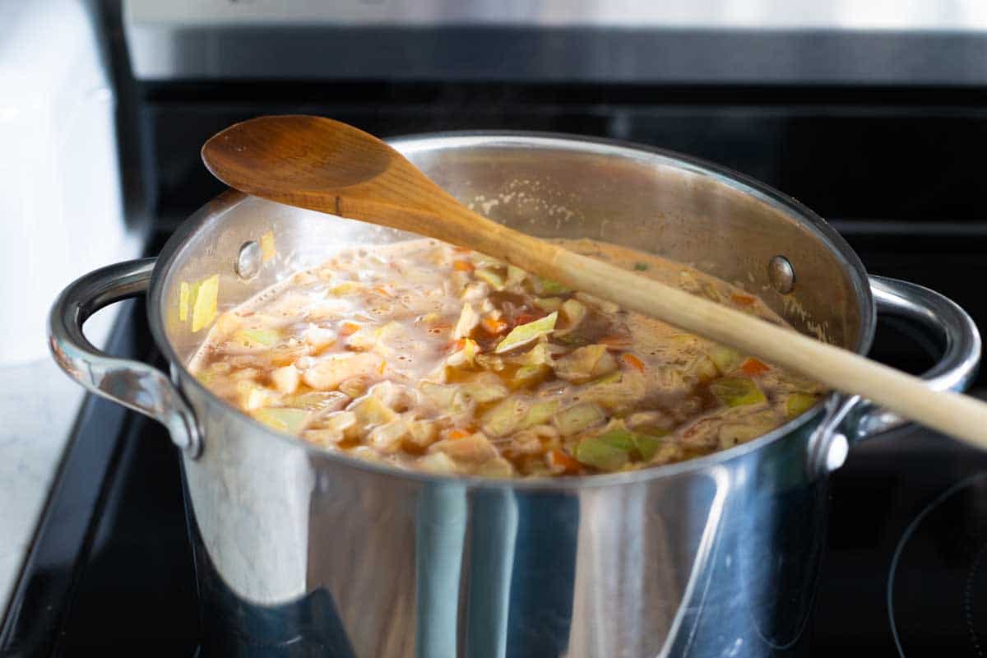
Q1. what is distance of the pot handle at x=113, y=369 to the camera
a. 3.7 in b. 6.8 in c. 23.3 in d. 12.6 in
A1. c

